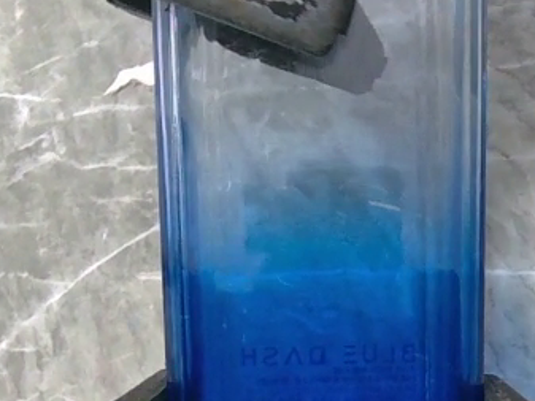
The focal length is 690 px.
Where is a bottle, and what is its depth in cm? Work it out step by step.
Location: (321, 152)
Edge pixels: (165, 309), (481, 306)
Apparent size = sqrt((481 - 165)^2 + (309 - 306)^2) = 316 px
True size ≈ 5.8 cm
Depth = focal length * true size / apparent size = 690 * 5.8 / 316 = 12.7 cm
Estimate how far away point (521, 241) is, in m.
0.22
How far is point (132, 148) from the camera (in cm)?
30.6
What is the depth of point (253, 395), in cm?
12.4
